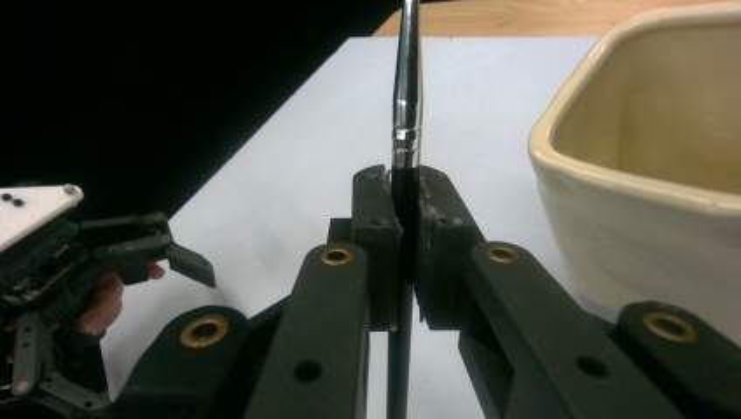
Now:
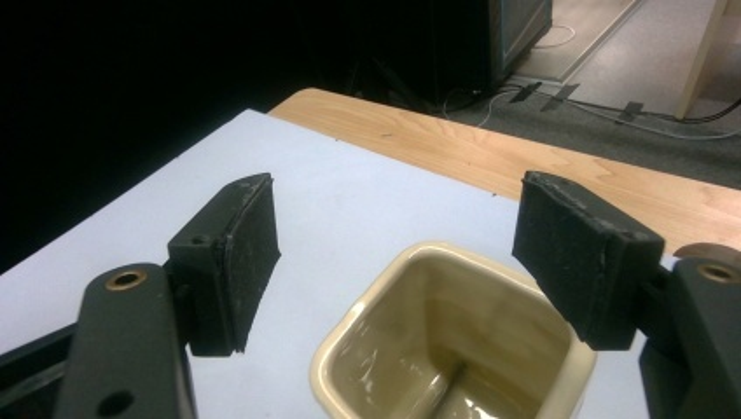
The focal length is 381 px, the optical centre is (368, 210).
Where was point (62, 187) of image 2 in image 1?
[196, 154]
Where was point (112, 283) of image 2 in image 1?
on the gripper
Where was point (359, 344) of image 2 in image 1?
[570, 130]
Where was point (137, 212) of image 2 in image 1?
[272, 143]
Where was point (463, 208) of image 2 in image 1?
hidden
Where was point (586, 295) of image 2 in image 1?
on the gripper
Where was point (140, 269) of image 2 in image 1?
on the gripper
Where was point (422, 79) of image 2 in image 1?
out of view
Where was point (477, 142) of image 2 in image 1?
[619, 0]
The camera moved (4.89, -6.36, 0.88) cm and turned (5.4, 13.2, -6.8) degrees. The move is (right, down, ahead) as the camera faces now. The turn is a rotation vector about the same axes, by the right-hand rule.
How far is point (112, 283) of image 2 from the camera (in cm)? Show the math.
Match in image 1: it moves with the camera, so can't triangulate
Depth by eye ≈ 6.9 cm
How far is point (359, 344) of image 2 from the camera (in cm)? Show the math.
Match in image 1: (570, 130)
Lens distortion: small
Without the rotation = (570, 130) rotated by (-5.4, -13.2, 6.8) degrees = (472, 189)
Parallax in y = 189 - 344 = -155 px
Pixels from centre = 189 - 210 = -21 px
Depth = (focal length * move down - pixels from centre * move ahead) / parallax = (381 * (-6.36) - (-21) * 0.88) / (-155) = (-2423.16 - (-18.48)) / (-155) = -2404.68 / (-155) = 15.5 cm
